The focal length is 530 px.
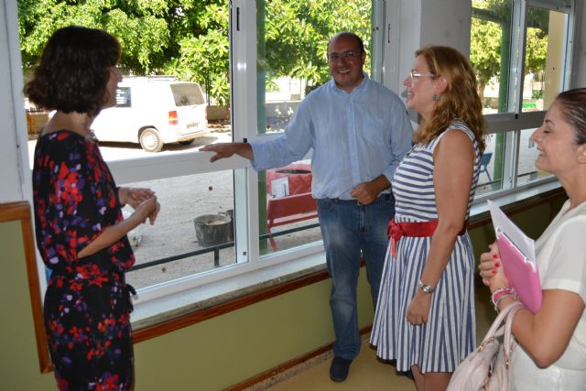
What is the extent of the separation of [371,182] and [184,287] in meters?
0.91

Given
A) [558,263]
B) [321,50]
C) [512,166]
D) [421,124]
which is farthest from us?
[512,166]

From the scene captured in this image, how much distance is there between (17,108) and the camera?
1701 mm

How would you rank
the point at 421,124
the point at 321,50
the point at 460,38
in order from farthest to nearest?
1. the point at 460,38
2. the point at 321,50
3. the point at 421,124

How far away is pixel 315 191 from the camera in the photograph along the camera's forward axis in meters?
2.43

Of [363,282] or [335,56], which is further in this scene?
[363,282]

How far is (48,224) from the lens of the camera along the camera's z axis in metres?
1.27

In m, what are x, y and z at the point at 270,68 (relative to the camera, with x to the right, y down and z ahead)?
(-0.10, -0.59, 2.45)

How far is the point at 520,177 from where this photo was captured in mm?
4555

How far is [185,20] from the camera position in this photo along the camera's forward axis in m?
2.12

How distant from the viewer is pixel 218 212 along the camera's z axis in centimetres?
241

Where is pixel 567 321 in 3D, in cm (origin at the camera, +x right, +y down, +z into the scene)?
(48, 22, 94)

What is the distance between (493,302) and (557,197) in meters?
3.97

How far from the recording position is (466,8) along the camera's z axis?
316 cm

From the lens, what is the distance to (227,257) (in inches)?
97.3

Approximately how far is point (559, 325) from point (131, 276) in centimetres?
167

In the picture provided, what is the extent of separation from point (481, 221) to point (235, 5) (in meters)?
2.30

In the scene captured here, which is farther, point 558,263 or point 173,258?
point 173,258

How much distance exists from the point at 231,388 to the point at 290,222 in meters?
0.85

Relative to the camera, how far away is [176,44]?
210 cm

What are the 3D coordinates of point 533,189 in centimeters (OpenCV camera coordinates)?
(207, -6, 458)

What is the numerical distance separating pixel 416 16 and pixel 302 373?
198cm

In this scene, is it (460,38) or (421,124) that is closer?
(421,124)
